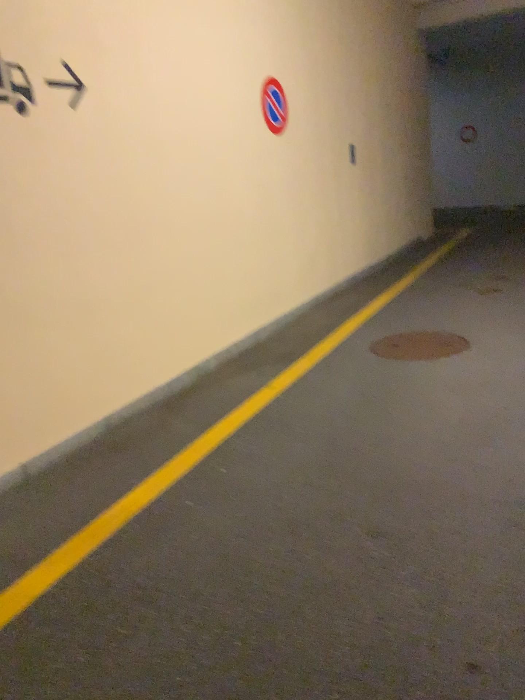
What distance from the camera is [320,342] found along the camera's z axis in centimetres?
499

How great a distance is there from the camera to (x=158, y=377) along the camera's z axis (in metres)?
4.18

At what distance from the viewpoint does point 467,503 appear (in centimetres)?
249

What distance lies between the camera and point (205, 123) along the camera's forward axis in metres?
4.53

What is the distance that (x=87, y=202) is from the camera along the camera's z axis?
351 cm

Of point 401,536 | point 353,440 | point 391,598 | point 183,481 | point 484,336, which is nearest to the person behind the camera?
point 391,598

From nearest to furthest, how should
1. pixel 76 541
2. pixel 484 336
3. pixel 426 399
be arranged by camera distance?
1. pixel 76 541
2. pixel 426 399
3. pixel 484 336

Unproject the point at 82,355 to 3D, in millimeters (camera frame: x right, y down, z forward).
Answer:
(-1086, 80, 3516)

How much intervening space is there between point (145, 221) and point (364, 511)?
2.47m

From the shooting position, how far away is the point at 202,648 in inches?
73.2

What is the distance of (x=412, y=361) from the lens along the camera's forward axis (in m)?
4.33

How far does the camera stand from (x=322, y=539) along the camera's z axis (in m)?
2.35

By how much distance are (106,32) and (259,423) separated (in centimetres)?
259

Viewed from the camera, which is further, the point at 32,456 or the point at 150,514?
the point at 32,456

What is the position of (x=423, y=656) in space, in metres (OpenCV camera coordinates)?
(0.48, 0.94, 1.73)

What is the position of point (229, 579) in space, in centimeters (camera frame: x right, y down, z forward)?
(-12, 90, 219)

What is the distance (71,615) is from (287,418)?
179 centimetres

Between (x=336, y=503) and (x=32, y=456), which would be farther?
(x=32, y=456)

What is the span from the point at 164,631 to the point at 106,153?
2806mm

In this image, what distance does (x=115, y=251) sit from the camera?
12.2 feet

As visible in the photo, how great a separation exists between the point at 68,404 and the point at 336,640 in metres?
2.19

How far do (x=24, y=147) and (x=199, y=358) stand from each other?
2.05 m

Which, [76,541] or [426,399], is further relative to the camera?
[426,399]
